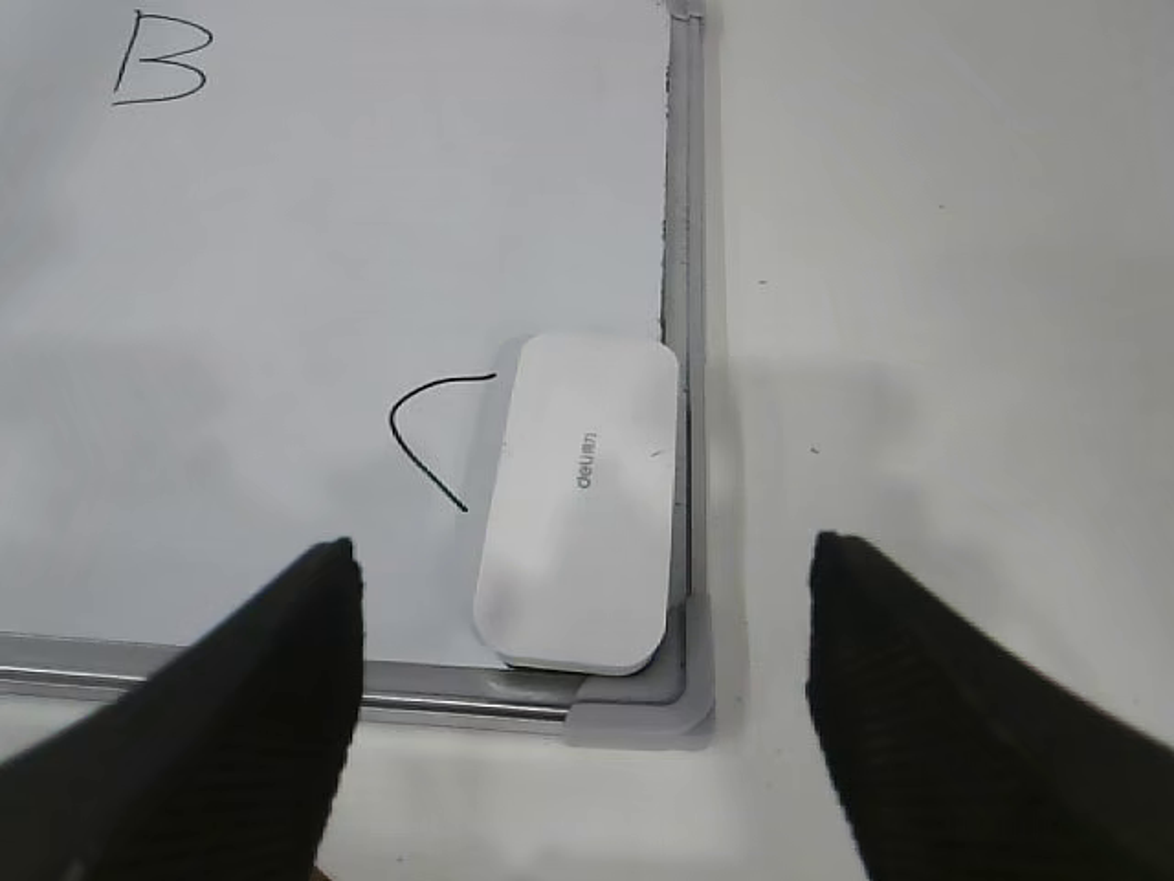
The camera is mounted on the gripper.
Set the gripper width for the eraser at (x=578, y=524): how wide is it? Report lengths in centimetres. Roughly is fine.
The eraser at (x=578, y=524): about 6 centimetres.

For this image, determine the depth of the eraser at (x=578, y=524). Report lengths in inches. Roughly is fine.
Maybe 12 inches.

